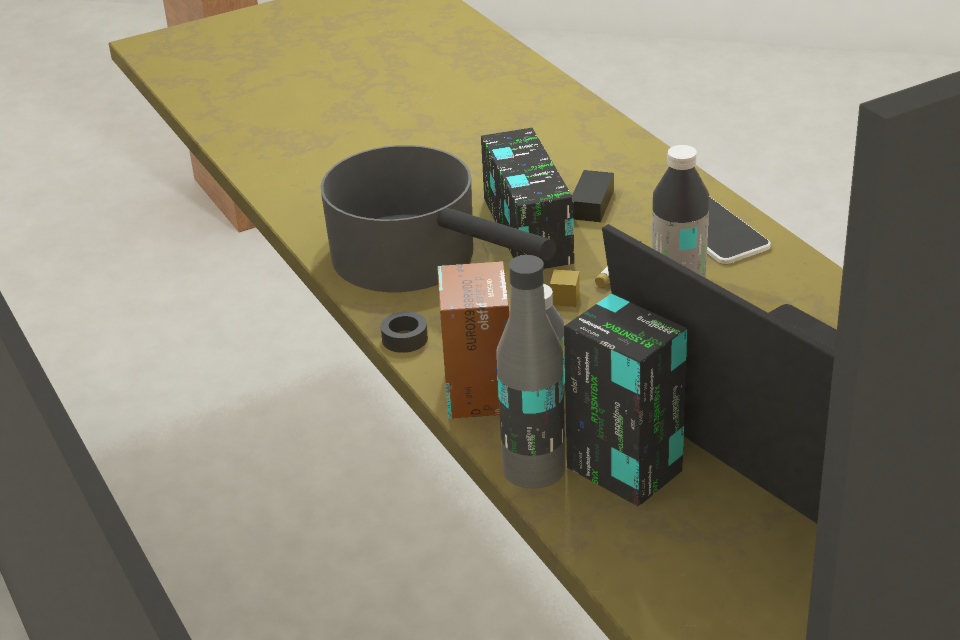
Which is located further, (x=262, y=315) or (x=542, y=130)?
(x=262, y=315)

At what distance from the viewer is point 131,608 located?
1211 mm

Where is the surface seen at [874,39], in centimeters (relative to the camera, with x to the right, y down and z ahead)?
(105.8, -75.3, 420.4)

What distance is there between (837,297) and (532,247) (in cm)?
35.4

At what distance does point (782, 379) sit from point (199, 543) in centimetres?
164.8

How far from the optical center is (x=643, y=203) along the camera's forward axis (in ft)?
6.171

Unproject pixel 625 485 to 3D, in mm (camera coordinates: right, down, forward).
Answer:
(133, 152, 1437)

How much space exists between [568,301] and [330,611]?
108.3 cm

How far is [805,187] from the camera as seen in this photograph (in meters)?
3.651

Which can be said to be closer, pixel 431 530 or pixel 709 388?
pixel 709 388

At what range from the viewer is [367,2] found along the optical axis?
241.2 cm

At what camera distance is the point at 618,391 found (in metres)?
1.382

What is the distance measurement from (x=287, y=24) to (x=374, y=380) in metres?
0.950

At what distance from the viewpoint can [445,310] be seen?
58.43 inches

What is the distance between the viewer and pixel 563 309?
170.6 cm

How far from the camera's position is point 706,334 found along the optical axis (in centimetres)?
138.3

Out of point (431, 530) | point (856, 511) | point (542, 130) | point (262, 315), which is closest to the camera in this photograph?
point (856, 511)

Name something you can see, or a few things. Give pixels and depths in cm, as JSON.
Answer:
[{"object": "pot", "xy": [412, 239], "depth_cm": 171.0}]
